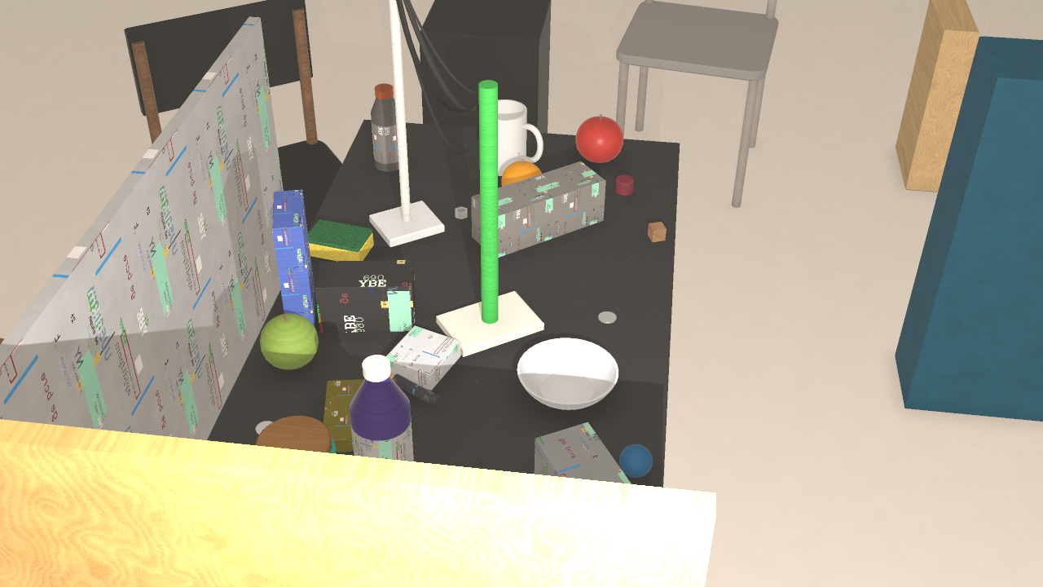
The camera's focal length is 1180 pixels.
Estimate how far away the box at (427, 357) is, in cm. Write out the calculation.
Actual size ≈ 7.7 cm
Opposite edges: (398, 344), (450, 368)
Size in pixels = sqrt((450 - 398)^2 + (368 - 344)^2) = 57 px
Depth = focal length * actual size / size in pixels = 1180 * 7.7 / 57 = 159.4 cm
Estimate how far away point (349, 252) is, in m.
1.74
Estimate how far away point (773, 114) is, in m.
4.11
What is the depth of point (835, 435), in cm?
283.3
